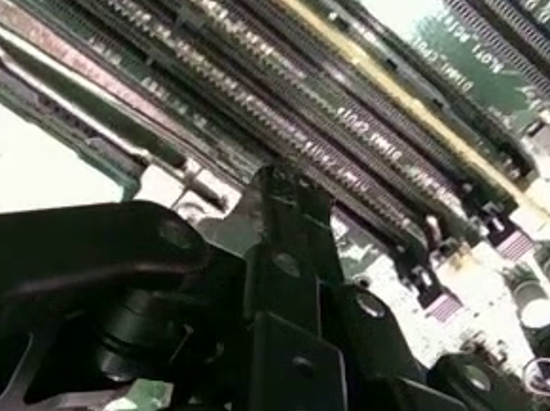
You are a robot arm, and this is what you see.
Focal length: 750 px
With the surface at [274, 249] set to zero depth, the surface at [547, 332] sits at 6 cm.
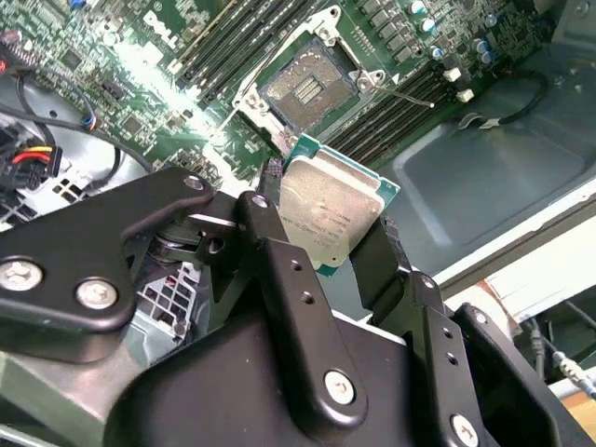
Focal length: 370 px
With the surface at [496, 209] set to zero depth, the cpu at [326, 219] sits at -6 cm.
